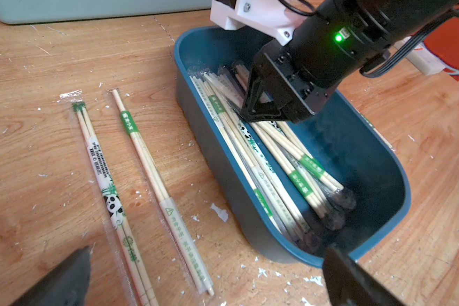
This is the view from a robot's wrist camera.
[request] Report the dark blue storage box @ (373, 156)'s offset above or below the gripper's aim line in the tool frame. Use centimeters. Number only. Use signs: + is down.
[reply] 4.6
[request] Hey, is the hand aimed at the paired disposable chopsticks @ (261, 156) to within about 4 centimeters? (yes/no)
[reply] no
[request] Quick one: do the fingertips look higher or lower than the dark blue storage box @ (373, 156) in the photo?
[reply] lower
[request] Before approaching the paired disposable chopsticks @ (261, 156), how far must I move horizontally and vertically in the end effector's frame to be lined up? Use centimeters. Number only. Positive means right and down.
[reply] 6.3, 5.5
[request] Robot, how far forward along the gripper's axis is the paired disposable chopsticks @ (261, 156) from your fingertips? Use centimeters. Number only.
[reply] 15.3
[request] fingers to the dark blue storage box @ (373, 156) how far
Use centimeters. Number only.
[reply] 22.7
